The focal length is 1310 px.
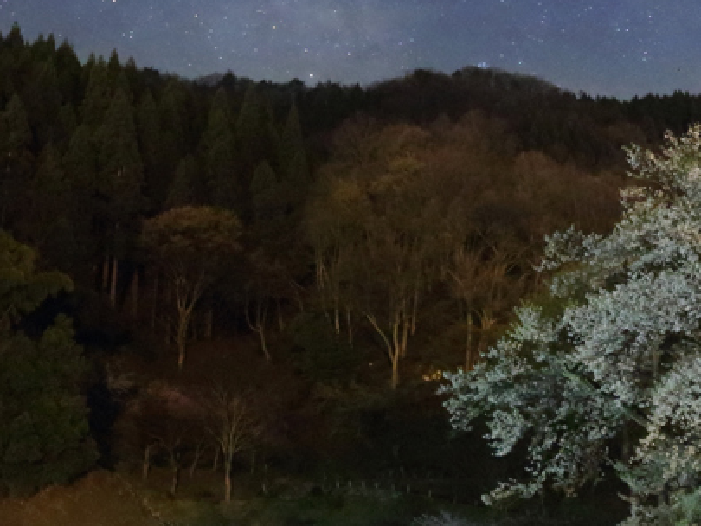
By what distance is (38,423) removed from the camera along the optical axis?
47010mm

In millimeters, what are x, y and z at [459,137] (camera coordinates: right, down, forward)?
(5725, -6573, 68199)

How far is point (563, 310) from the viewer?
89.3 ft

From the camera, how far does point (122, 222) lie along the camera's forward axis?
70.3 meters

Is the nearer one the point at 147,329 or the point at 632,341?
the point at 632,341

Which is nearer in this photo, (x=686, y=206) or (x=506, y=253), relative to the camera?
(x=686, y=206)

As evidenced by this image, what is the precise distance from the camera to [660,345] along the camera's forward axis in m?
23.9

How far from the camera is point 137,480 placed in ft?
165

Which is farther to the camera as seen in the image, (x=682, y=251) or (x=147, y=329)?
(x=147, y=329)

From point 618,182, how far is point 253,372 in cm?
1941

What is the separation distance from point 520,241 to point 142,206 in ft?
69.6

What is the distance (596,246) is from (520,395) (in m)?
3.27

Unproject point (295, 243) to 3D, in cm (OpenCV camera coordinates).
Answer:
(-287, -109, 7000)

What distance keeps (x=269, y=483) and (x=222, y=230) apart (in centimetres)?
1905

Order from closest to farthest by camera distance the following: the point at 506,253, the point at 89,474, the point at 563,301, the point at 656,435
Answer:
the point at 656,435
the point at 563,301
the point at 89,474
the point at 506,253

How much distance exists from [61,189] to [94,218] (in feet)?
13.9

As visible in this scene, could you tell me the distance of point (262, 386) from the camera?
2377 inches

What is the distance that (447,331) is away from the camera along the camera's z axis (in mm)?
64005

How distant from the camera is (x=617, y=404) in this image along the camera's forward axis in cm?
2461

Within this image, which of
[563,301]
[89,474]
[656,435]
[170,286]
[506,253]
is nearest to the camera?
[656,435]

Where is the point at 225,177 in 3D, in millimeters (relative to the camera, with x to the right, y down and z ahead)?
(-6776, -4744, 72614)

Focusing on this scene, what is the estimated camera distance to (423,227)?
62426 millimetres

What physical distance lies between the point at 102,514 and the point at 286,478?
831cm
